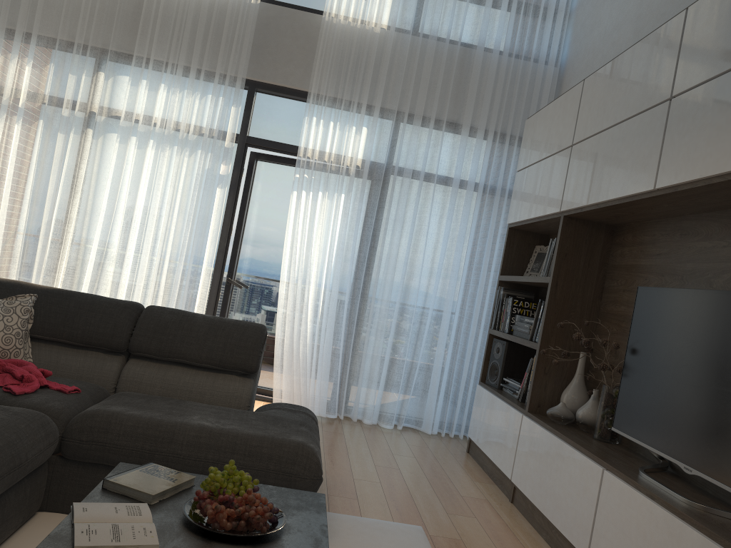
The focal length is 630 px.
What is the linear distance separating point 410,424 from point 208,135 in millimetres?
2728

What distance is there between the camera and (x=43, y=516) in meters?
2.36

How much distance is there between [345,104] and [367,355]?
1947 mm

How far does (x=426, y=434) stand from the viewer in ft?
16.3

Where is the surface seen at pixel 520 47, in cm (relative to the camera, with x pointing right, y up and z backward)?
(124, 182, -509)

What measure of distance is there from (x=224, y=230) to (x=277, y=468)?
2.89 metres

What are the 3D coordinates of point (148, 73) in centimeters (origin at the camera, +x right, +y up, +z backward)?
(-161, 150, -471)

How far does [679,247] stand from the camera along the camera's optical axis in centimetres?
297

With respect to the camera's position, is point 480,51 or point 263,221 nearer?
point 480,51

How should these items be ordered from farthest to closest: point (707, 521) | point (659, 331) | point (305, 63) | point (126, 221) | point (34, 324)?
point (305, 63) > point (126, 221) > point (34, 324) > point (659, 331) > point (707, 521)

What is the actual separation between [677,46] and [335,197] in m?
2.77

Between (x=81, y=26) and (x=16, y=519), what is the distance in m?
3.77

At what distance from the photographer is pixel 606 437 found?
311 cm

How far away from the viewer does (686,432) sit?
2456mm

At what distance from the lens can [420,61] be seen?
5.00 metres

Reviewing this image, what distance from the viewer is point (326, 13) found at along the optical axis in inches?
190

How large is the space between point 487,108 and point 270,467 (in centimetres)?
350

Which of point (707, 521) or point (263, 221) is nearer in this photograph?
point (707, 521)

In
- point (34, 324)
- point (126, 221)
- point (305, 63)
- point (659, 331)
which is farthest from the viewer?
point (305, 63)

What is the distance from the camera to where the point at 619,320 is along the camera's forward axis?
3403 mm

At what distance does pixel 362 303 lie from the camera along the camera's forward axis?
500 cm

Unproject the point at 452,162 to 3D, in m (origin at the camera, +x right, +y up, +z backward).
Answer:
(0.68, 0.88, -5.00)

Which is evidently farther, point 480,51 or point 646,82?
point 480,51
